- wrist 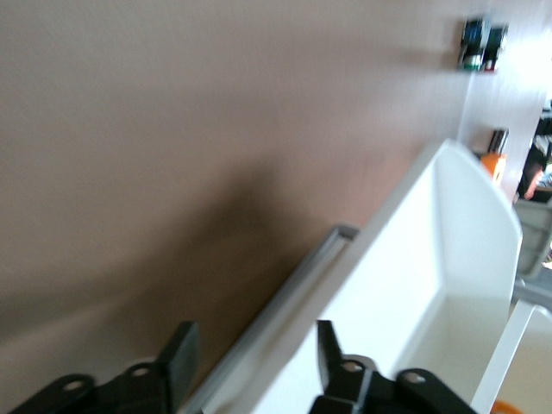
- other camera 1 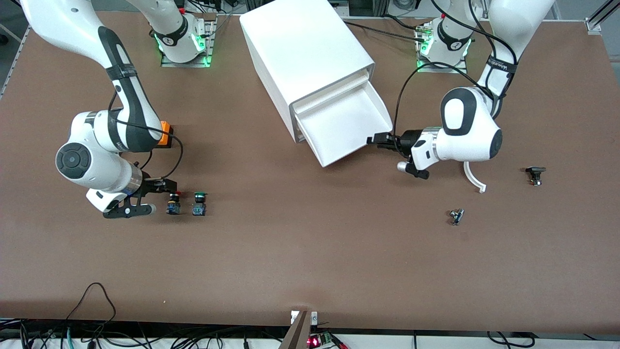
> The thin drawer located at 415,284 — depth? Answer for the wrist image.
33.2 centimeters
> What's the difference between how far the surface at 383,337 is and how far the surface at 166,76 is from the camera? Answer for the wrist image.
8.0 centimeters
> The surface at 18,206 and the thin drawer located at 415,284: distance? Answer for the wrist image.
32.8 centimeters
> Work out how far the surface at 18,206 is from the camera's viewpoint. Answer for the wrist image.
19.3 centimeters
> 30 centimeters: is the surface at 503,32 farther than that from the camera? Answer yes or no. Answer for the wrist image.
yes
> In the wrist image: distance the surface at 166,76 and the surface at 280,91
11.3 centimeters
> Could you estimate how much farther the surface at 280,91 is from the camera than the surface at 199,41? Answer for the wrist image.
6.9 centimeters
